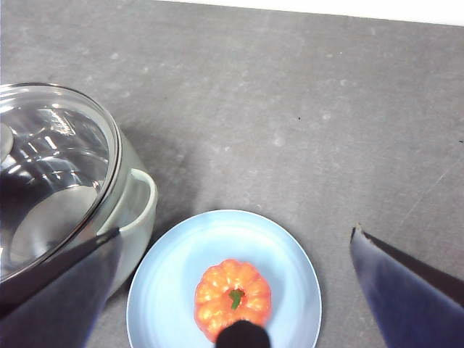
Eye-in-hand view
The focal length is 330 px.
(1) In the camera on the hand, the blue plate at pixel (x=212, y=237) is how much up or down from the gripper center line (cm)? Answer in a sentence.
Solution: In the wrist view, the vertical jog that puts the tool tip in line with the blue plate is 14.3 cm down.
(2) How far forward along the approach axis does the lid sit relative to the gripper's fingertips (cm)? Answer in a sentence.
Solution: The gripper's remaining advance to be level with the lid is 26.5 cm.
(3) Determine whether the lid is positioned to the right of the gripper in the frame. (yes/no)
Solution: no
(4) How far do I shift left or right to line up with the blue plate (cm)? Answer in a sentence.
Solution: The left/right displacement of the blue plate relative to the tool tip is 3.1 cm left.
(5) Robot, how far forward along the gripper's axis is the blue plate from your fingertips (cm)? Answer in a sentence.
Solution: Looking down the gripper's axis, the fingertips are behind the blue plate by 22.4 cm.
